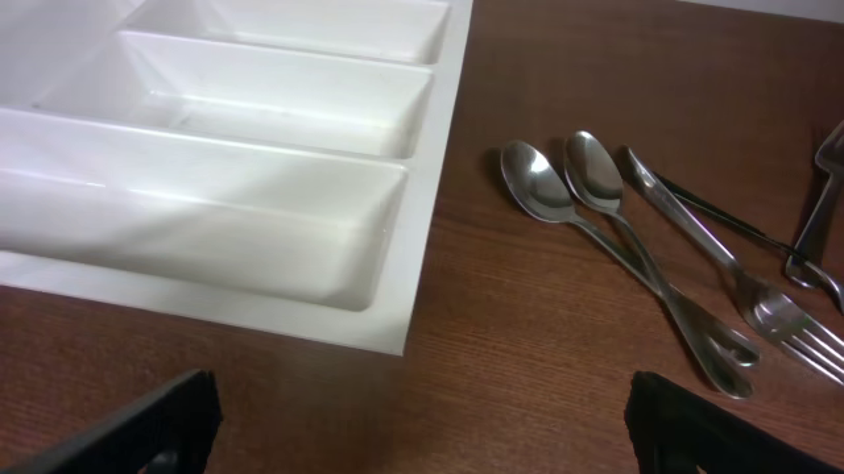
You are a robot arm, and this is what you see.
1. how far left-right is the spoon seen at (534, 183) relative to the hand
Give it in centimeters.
right 7.7
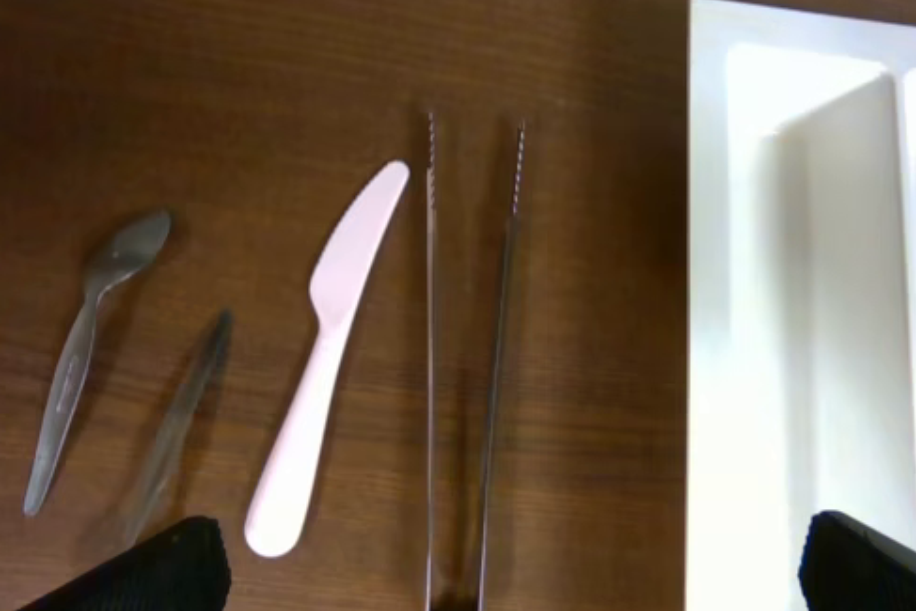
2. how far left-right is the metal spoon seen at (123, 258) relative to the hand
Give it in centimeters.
left 16.5
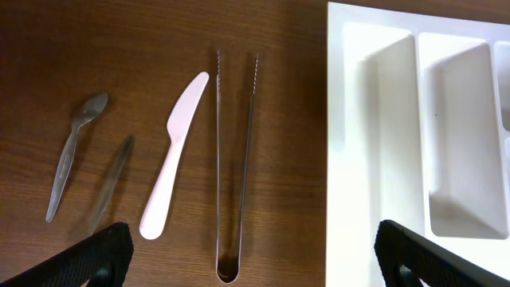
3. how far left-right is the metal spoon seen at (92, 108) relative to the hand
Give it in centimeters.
left 16.1
